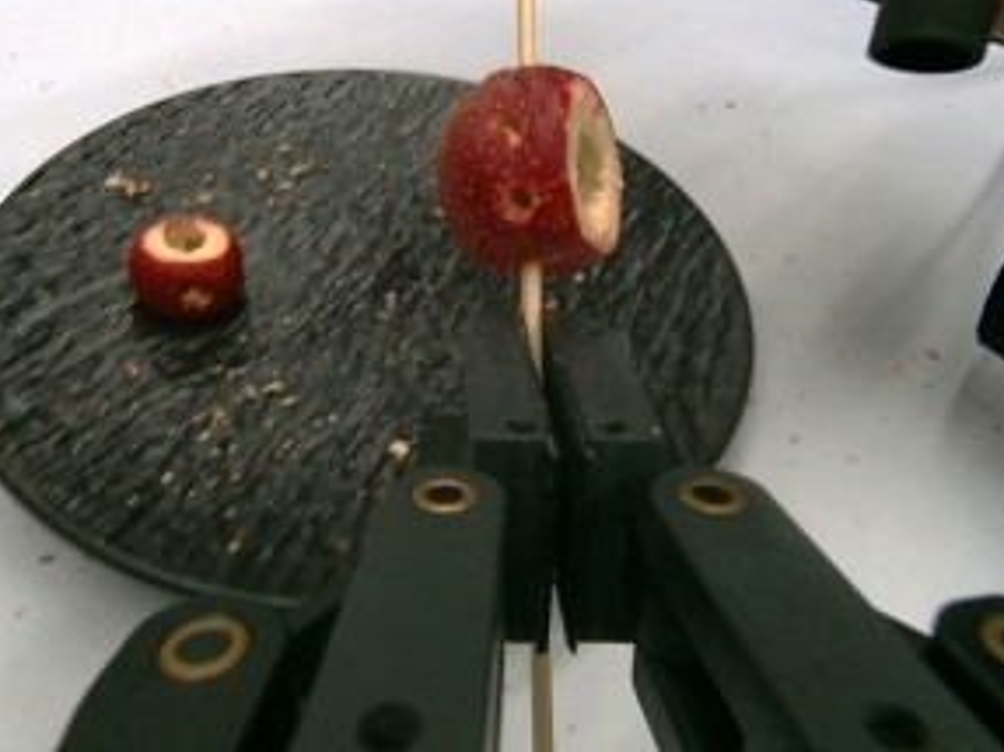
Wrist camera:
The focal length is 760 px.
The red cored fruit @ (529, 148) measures 2.1 centimeters across.
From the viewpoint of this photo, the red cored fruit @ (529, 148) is 8.1 centimeters away.
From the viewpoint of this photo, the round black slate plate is 17.1 centimeters away.
